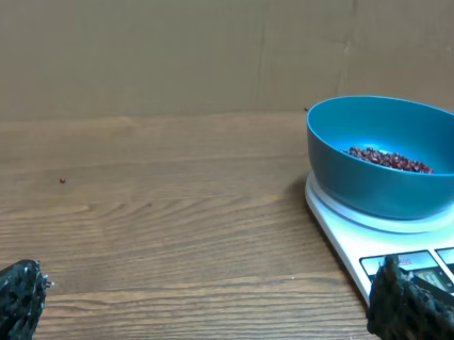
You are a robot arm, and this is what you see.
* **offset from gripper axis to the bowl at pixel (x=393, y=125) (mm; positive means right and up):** (210, -71)
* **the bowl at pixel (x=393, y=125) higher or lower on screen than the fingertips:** higher
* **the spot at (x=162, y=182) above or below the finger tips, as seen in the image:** above
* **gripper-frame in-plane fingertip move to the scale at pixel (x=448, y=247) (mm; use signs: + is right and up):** (210, -135)
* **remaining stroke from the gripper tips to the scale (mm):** 170
